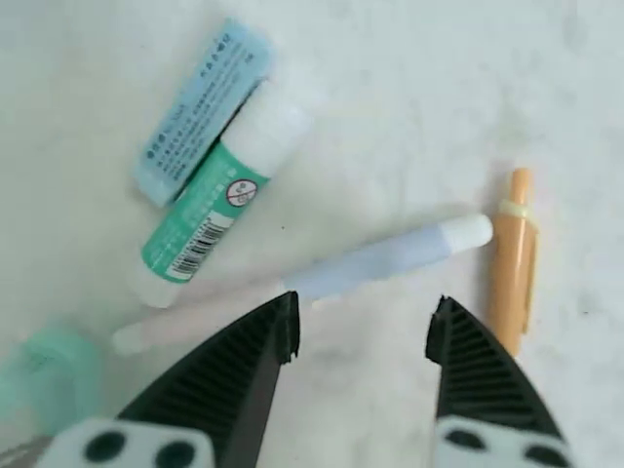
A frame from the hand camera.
Euclidean the pale pen at column 380, row 262–the spot at pixel column 300, row 254 ... 29 millimeters
depth to the pale pen at column 380, row 262 ... 157 millimeters
the spot at pixel column 495, row 186 distance to camera ... 146 millimeters
farther object (the spot at pixel column 434, row 249 | the spot at pixel column 91, row 298) ... the spot at pixel column 91, row 298
estimated depth of the spot at pixel column 572, row 214 ... 147 millimeters
the spot at pixel column 534, row 307 z-depth ... 159 millimeters
